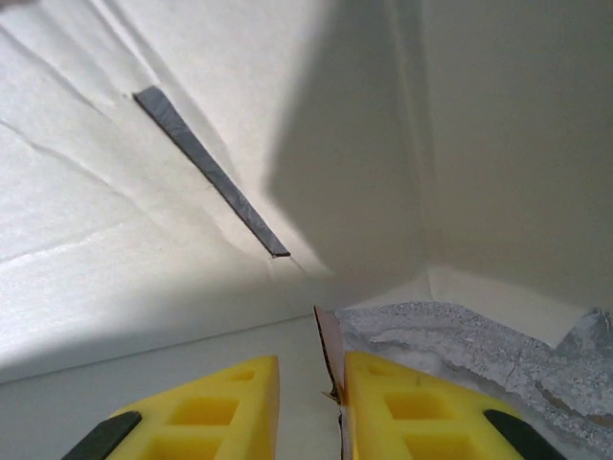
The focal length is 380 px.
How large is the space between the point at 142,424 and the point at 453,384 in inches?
2.26

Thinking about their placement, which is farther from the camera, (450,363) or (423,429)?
(450,363)

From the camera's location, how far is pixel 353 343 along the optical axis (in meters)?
0.215

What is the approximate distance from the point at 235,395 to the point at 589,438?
0.551 ft

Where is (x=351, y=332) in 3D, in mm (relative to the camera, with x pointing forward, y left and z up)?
(218, -25, -59)

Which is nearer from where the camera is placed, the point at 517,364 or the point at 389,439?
the point at 389,439

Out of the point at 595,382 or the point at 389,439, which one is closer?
the point at 389,439

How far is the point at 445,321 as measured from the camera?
0.640ft

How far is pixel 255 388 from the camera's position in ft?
0.238

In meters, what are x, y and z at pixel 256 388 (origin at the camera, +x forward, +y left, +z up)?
(0.073, 0.010, -0.031)

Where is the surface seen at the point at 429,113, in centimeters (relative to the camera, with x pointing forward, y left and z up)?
(6.7, -2.2, 2.1)

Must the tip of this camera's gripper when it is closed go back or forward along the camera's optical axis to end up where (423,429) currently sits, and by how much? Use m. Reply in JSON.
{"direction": "back", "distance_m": 0.034}

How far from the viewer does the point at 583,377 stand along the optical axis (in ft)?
0.535

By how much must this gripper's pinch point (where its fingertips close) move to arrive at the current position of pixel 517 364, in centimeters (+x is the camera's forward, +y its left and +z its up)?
(8.2, -9.8, -2.8)

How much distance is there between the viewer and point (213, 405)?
0.072m

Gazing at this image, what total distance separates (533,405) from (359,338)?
88 millimetres

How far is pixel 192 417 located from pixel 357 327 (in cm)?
15.5

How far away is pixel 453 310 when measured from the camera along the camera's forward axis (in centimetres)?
19.5

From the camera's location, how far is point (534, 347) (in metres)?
0.174

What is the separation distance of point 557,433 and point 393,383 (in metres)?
0.141

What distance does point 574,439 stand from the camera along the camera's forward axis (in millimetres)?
159

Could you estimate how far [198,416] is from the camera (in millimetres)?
72

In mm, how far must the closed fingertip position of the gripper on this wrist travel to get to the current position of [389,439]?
39
